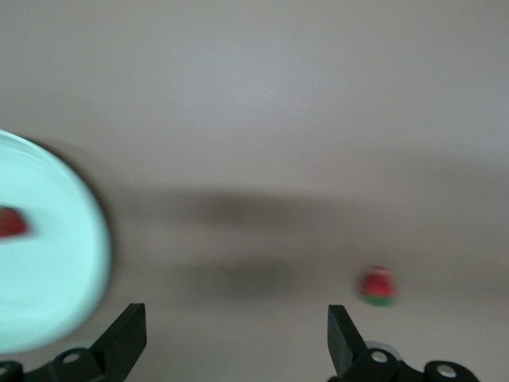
Suppose a robot must pull the strawberry at 13,224, not push it, so it ends up further off-centre in the image. Which side of the strawberry at 13,224 should the gripper hold, right or left?
Answer: Left
Which side should I shove the strawberry at 13,224 from, right or left, so it slides out of the frame across the more distant side edge?
Answer: Left
In a right-to-left scan of the image, is the pale mint-green plate at 53,266 met before or after the midpoint?
Answer: After
